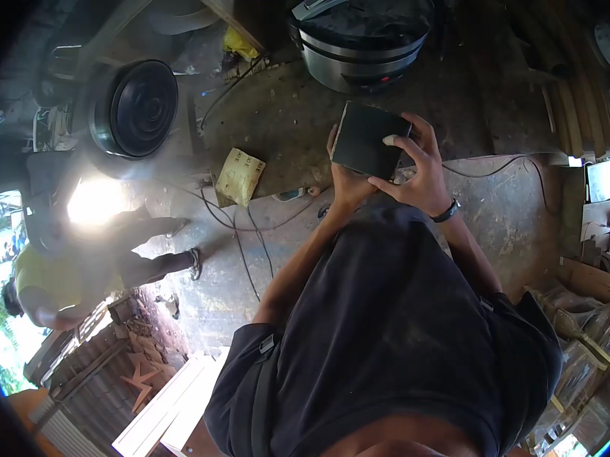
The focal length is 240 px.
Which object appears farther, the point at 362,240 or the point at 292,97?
the point at 292,97

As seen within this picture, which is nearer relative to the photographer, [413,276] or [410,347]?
[410,347]

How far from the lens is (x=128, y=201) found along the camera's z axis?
6.620 feet

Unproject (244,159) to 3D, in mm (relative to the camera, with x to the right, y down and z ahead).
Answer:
(-136, -151, 491)

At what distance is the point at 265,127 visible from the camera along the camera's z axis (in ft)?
1.571

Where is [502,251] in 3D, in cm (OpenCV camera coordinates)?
(145.2, 17.7, 127.4)

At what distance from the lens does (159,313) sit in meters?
1.950

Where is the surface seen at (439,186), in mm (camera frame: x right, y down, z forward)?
(201, -64, 307)

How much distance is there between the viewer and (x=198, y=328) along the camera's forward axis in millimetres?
1778

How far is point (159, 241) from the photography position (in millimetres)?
1824

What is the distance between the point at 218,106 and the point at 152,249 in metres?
1.869

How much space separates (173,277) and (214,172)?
163.4cm

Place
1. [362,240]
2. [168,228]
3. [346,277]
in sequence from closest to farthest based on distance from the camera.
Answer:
1. [346,277]
2. [362,240]
3. [168,228]

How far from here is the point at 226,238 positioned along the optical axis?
1.599 metres

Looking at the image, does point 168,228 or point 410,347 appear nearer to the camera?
point 410,347

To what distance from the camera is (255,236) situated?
1.542 meters

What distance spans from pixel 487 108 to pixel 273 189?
552 millimetres

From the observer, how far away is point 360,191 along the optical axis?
1.337 feet

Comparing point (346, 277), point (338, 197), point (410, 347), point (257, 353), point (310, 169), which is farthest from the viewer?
point (310, 169)

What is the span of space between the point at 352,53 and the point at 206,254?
1657 mm

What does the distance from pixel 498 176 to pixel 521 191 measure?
0.843 feet

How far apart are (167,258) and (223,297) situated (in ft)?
1.865

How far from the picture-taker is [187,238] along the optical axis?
1640 millimetres
